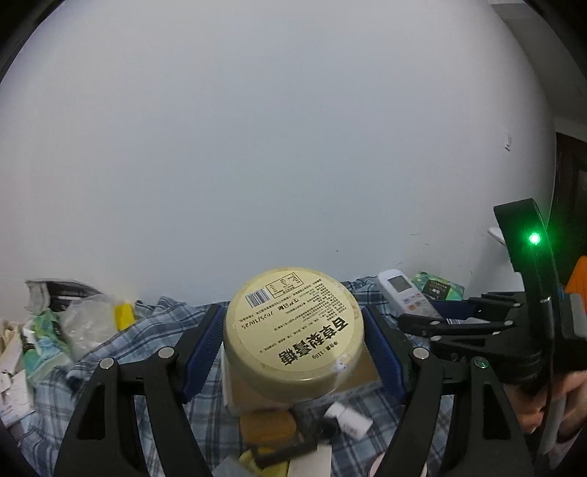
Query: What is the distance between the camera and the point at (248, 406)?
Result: It's roughly 21.4 cm from the lens.
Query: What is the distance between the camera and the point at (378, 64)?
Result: It's roughly 33.6 cm from the lens.
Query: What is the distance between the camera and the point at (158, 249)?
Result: It's roughly 37.4 cm from the lens.
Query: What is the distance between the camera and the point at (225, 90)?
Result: It's roughly 29.7 cm from the lens.
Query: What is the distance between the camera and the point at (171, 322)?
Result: It's roughly 33.5 cm from the lens.
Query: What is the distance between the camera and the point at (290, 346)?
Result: It's roughly 9.0 cm from the lens.
